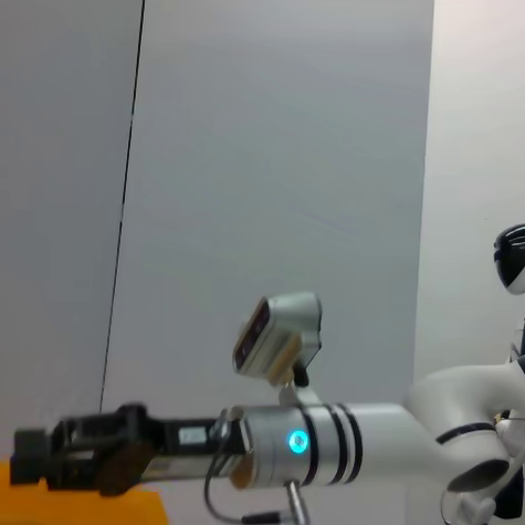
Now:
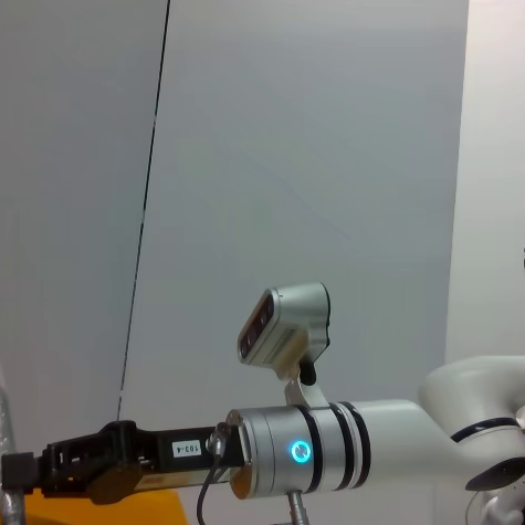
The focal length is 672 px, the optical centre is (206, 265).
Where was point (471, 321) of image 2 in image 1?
[443, 313]
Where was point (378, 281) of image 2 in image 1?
[352, 281]
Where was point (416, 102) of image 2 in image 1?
[386, 106]
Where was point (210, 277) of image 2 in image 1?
[189, 280]
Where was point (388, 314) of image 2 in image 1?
[362, 314]
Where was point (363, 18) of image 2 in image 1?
[334, 24]
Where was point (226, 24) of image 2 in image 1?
[200, 30]
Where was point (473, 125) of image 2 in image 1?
[444, 121]
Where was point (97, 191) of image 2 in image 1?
[76, 197]
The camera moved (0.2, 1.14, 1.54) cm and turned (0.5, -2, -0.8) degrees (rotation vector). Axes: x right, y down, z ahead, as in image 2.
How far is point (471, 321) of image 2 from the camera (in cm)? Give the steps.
Match in image 1: (443, 313)
Lens distortion: small
Corrected for the turn = (443, 313) rotated by (-0.5, 2, 0.8) degrees = (469, 323)
Shift in x = 469 - 471 = -2 px, too small to triangulate
Depth by eye ~ 240.0 cm
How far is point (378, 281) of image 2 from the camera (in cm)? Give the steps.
Match in image 1: (352, 281)
Lens distortion: small
Corrected for the turn = (352, 281) rotated by (-0.5, 2, 0.8) degrees = (377, 289)
Shift in y = 289 - 281 = 8 px, too small to triangulate
Depth by eye ~ 83.1 cm
